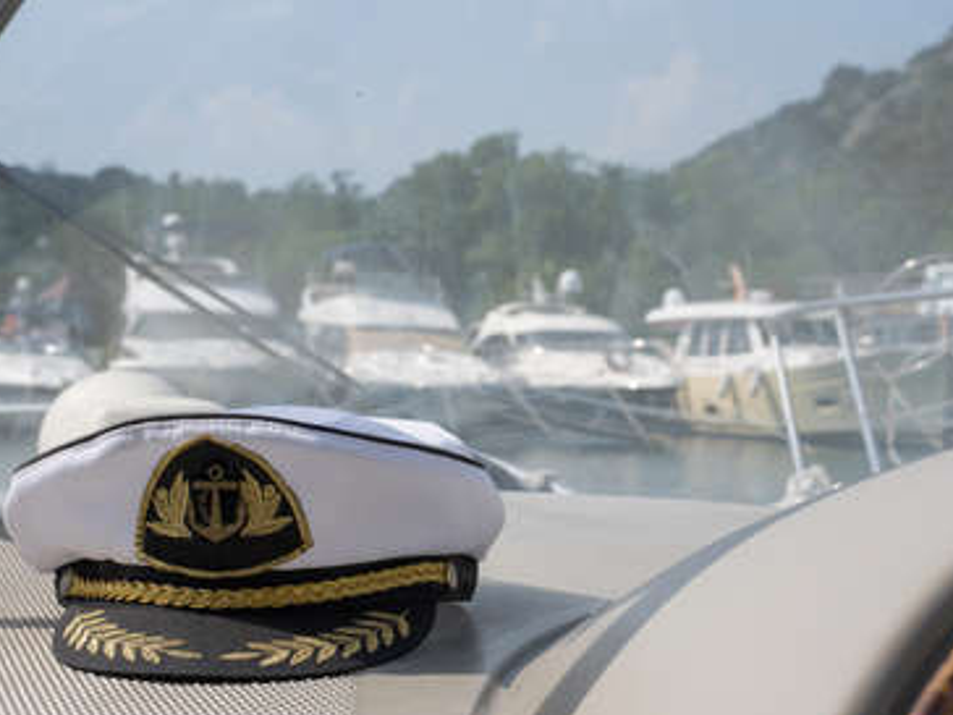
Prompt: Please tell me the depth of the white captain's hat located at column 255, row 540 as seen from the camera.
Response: Approximately 970 mm

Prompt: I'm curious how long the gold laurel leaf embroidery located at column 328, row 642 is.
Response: Approximately 95 mm

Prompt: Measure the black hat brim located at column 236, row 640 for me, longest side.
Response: Approximately 181 mm

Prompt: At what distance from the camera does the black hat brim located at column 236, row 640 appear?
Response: Approximately 928 mm

